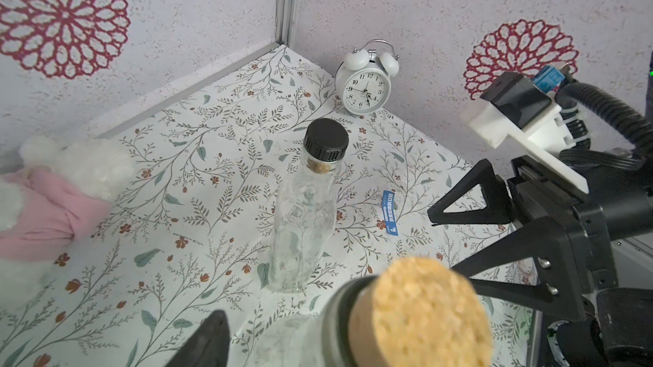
Input: Distance the end effector must still advance to draw level with the blue label?
[A] 62.9 cm
[B] 32.1 cm
Output: [B] 32.1 cm
Input: Relative to the hand, does the blue label fall on the left or right?
[A] left
[B] right
Output: [B] right
Input: I'm aiming for the cork: left or right from here?
[A] left
[B] right
Output: [B] right
